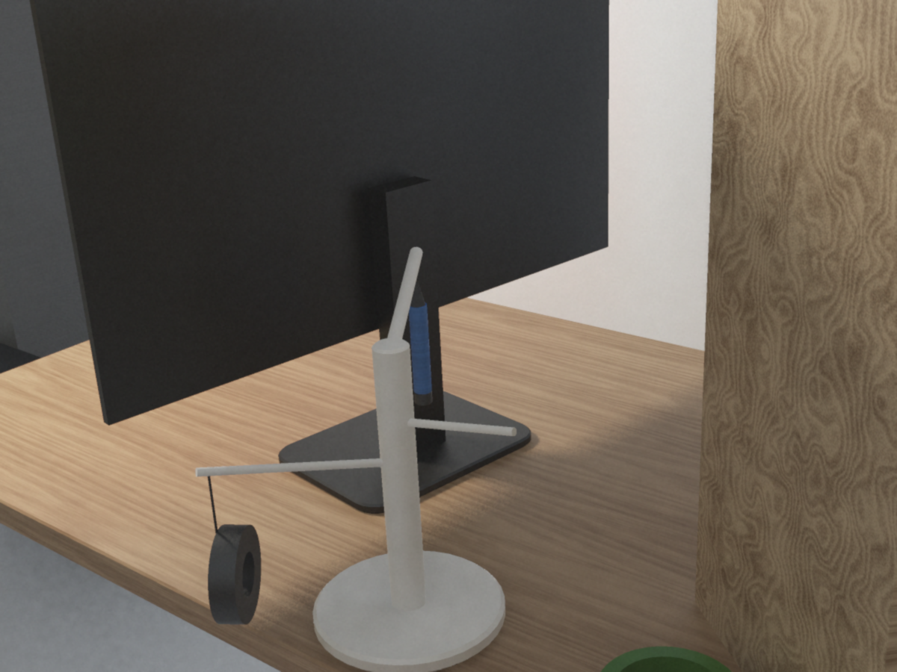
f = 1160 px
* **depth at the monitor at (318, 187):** 1017 mm
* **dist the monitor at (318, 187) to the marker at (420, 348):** 172 mm
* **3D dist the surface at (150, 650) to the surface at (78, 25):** 1622 mm
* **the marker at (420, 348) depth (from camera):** 976 mm
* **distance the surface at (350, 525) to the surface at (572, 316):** 541 mm
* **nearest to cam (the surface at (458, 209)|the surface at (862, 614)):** the surface at (862, 614)
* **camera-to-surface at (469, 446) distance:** 1156 mm
